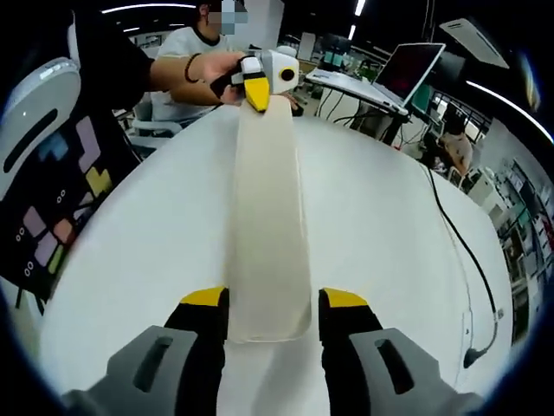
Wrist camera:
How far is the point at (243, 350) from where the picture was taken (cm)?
10.9 cm

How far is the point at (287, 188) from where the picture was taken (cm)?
14.9 cm

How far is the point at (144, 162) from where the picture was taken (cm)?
22.8 cm

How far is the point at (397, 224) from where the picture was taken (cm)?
22.3 cm

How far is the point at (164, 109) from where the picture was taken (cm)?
54.2 cm

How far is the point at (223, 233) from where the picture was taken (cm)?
17.6 cm

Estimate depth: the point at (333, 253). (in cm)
18.0 cm

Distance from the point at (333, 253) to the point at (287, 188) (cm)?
8.7 cm

